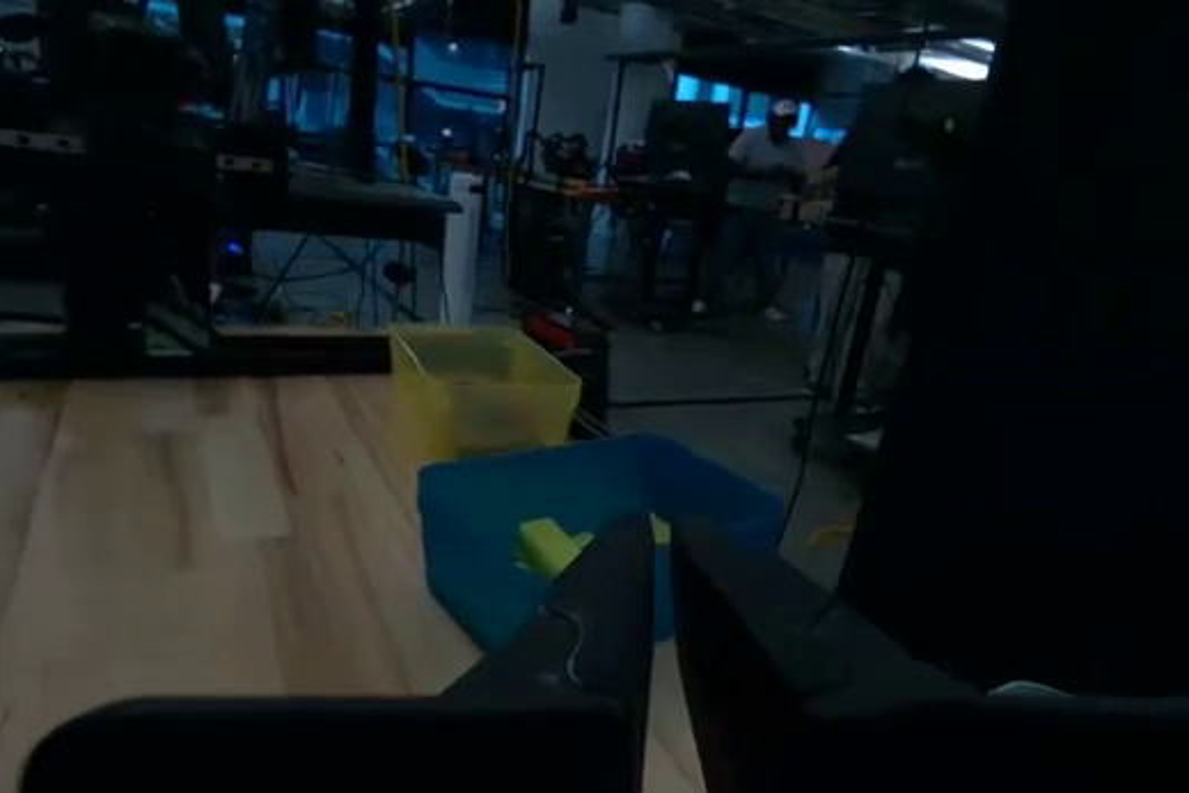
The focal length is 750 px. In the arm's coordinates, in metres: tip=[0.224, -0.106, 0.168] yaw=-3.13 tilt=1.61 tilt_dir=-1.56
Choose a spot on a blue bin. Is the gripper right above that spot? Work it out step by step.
Blue bin: pixel (589, 482)
Where the gripper would land: below the picture
Error right in the picture ≈ 0.010 m
Error up in the picture ≈ 0.351 m
Picture right, in the arm's axes = (cos(yaw), sin(yaw)) = (cos(-3.13), sin(-3.13)) = (-1.000, -0.012)
Picture up, in the arm's axes = (-sin(yaw), cos(yaw)) = (0.012, -1.000)
Move = error right * picture right + error up * picture up = 0.010 * (-1.000, -0.012) + 0.351 * (0.012, -1.000) = (-0.006, -0.351) m
New position = tip + move = (0.224, -0.106) + (-0.006, -0.351) = (0.218, -0.457) m
Distance to move = sqrt((-0.006)^2 + (-0.351)^2) = 0.351 m
Lined up (within 0.02 m)? 0.351 >= 0.02, so no
